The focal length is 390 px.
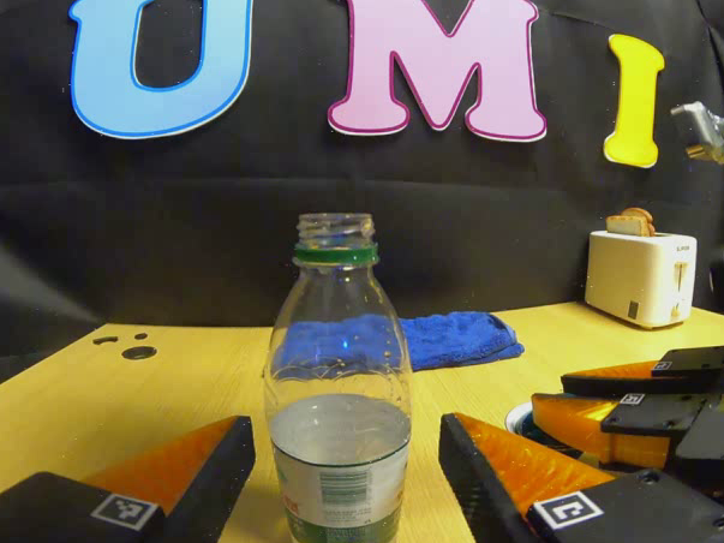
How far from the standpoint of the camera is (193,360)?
1.564ft

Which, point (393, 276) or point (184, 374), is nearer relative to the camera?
point (184, 374)

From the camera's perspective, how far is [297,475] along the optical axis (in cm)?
13.5

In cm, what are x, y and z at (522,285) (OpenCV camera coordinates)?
(28.7, 3.1, 65.5)

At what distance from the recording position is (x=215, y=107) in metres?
0.452

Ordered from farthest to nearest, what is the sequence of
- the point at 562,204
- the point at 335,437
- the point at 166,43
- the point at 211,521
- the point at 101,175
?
the point at 562,204
the point at 101,175
the point at 166,43
the point at 335,437
the point at 211,521

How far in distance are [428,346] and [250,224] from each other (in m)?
0.312

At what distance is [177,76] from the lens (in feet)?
1.402

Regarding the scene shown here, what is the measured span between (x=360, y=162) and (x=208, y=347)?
0.370m

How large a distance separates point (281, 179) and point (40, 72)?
47.9 centimetres

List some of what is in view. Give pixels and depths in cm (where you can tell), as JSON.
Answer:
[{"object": "water bottle", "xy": [336, 395]}, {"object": "wooden table", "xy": [108, 406], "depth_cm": 33.5}]

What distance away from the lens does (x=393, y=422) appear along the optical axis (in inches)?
5.36

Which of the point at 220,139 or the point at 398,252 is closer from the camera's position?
the point at 220,139

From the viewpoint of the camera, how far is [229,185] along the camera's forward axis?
507 millimetres

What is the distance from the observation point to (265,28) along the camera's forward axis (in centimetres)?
43.2

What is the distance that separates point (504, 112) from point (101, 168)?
2.047 ft

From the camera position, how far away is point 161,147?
1.531 ft

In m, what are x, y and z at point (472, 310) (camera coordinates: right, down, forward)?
(0.190, 0.078, 0.653)
